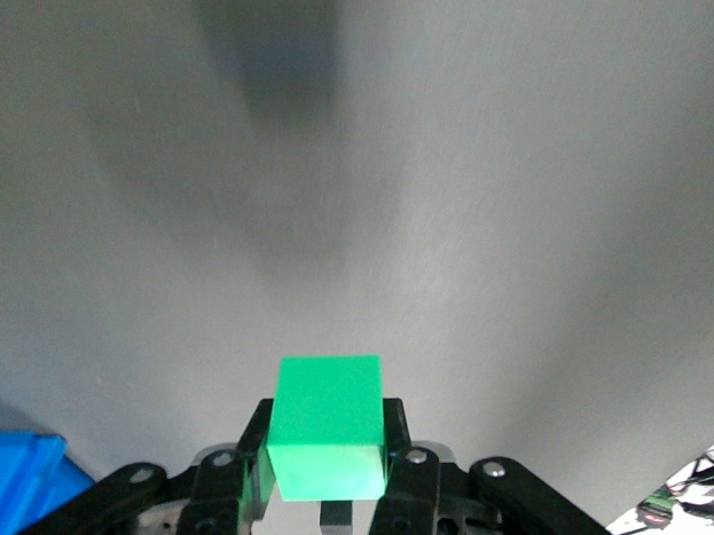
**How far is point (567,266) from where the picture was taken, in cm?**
25.6cm, roughly.

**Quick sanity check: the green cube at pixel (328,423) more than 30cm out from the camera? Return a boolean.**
False

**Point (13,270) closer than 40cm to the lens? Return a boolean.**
True

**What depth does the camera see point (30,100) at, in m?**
Depth: 0.195m.

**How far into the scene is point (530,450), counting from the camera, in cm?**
41.7cm or so.

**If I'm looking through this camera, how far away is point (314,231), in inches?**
The camera is 9.5in from point (314,231).

